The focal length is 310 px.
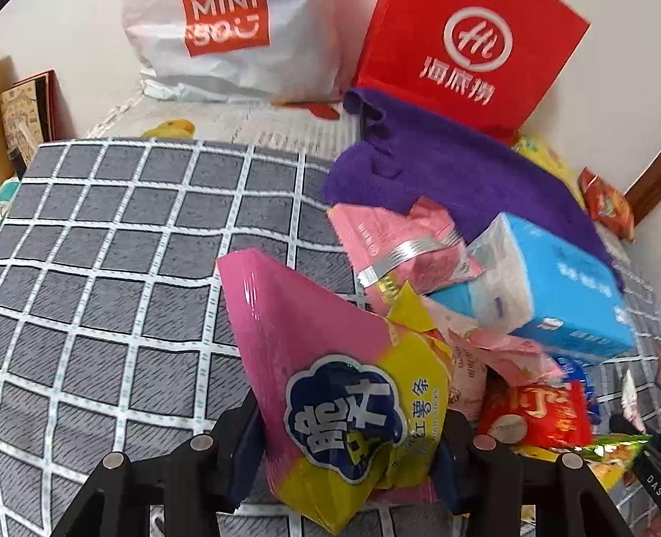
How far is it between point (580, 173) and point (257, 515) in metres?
0.75

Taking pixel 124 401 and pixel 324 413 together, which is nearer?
pixel 324 413

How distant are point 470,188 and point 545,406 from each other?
0.25 meters

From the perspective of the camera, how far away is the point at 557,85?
36.1 centimetres

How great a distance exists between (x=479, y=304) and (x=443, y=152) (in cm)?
22.4

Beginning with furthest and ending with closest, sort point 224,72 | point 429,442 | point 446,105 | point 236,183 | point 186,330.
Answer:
1. point 446,105
2. point 224,72
3. point 236,183
4. point 186,330
5. point 429,442

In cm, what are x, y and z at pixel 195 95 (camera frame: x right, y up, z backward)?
(-15.6, 20.4, -29.9)

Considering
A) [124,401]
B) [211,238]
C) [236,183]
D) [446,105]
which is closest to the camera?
[124,401]

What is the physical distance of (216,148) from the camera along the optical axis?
0.754 feet

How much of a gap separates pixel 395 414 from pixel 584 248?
0.38m

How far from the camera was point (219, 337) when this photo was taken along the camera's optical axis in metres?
0.15

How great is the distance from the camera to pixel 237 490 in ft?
0.20

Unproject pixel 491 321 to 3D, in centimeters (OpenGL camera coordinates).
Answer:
(10.5, -3.3, -18.2)

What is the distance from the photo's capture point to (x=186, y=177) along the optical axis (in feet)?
0.69

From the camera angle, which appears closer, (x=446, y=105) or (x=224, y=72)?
(x=224, y=72)

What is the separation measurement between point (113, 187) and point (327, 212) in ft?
0.55

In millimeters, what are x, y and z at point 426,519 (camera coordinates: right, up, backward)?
(48, -124, -113)

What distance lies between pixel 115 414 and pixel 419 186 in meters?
0.29

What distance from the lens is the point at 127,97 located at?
29.4 cm

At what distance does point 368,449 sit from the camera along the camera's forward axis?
0.08m

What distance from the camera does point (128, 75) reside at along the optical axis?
33.6cm

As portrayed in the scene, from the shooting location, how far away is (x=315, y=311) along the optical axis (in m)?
0.09

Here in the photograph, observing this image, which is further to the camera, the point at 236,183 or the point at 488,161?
the point at 488,161
